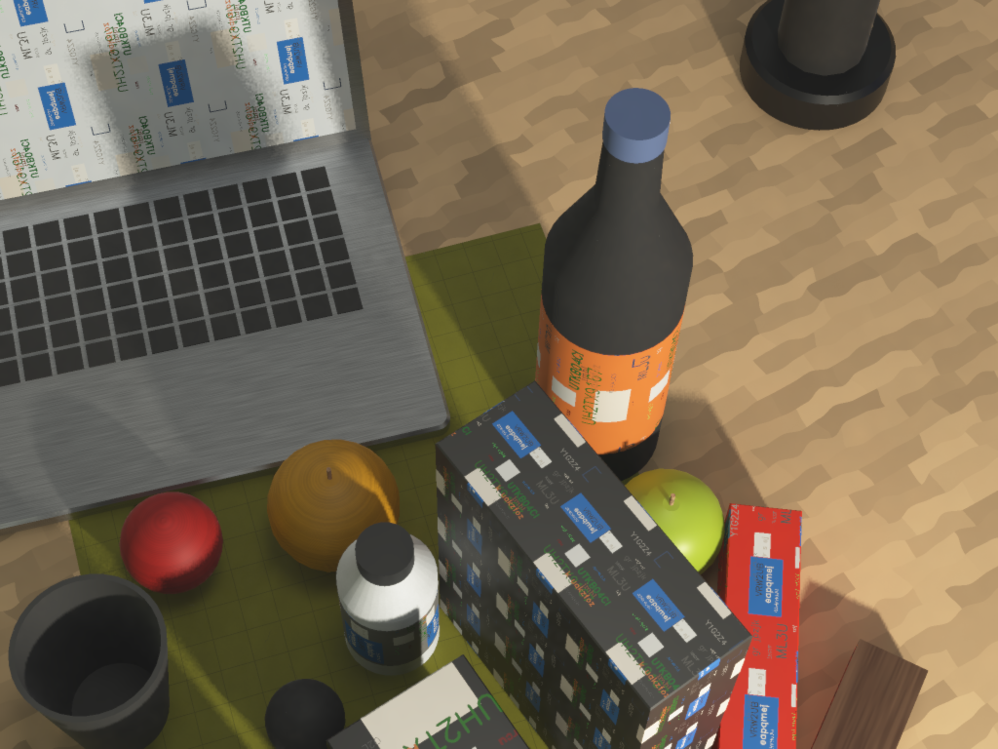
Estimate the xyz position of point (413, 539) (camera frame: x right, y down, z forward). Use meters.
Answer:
(-0.045, 0.087, 0.939)

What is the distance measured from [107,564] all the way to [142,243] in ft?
0.70

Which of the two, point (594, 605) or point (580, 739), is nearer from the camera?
point (594, 605)

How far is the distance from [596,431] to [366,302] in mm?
187

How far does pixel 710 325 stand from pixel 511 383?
0.13m

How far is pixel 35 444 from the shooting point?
41.11 inches

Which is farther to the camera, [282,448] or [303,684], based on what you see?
[282,448]

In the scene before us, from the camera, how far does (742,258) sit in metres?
1.13

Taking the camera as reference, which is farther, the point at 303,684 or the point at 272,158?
the point at 272,158

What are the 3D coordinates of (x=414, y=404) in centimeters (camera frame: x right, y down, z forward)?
(-5.0, 1.8, 106.2)

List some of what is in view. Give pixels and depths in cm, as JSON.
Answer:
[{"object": "box", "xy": [577, 588], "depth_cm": 80.2}, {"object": "ball", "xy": [304, 715], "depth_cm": 93.3}]

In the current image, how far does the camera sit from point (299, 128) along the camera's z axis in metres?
1.14

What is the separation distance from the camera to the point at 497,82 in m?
1.20

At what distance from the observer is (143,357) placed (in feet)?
3.53

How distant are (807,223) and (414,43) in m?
0.29

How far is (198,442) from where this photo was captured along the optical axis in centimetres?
104.7

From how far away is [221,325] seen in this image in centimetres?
108.6

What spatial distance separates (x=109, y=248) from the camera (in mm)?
1112
